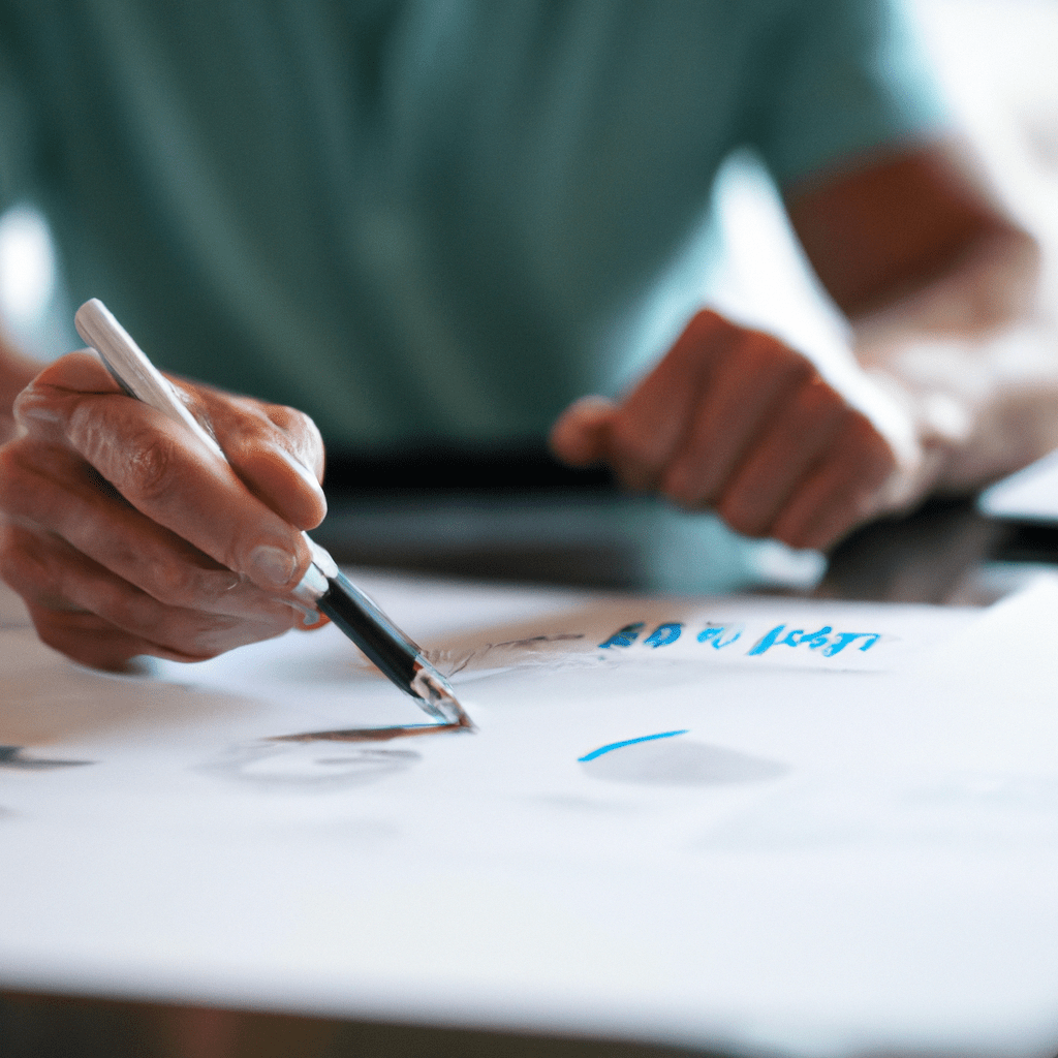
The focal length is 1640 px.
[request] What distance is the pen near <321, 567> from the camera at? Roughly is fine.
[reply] 39 centimeters.
